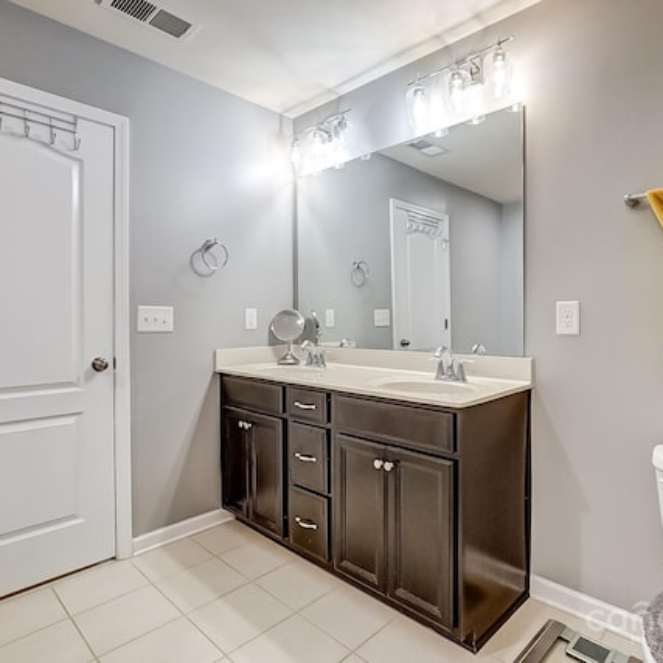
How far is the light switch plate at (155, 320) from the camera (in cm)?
222.3
